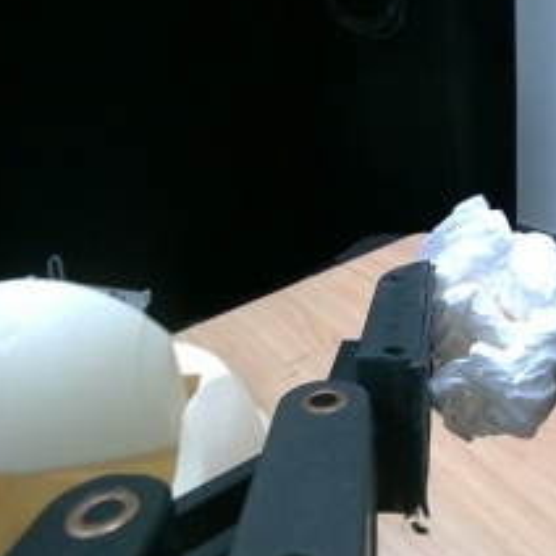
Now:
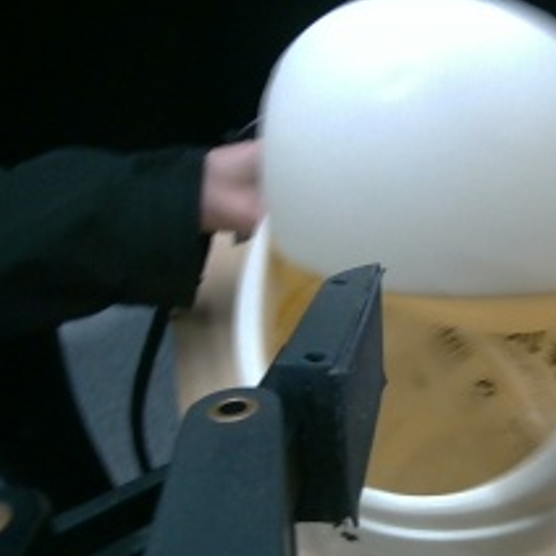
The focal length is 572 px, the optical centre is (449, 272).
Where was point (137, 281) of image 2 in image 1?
out of view
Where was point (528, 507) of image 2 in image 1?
out of view
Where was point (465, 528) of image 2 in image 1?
out of view
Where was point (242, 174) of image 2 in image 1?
out of view
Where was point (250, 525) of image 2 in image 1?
on the gripper
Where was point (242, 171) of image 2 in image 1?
out of view
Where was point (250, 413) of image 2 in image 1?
on the gripper
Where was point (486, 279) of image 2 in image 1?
[83, 454]
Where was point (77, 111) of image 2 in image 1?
out of view
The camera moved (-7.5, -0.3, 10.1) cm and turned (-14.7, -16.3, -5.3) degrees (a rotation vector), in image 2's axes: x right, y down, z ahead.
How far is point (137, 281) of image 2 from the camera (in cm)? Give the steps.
In image 1: out of view, so can't triangulate
Depth ~ 32.6 cm
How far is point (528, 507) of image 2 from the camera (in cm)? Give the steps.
In image 1: out of view, so can't triangulate
Depth ~ 12.8 cm
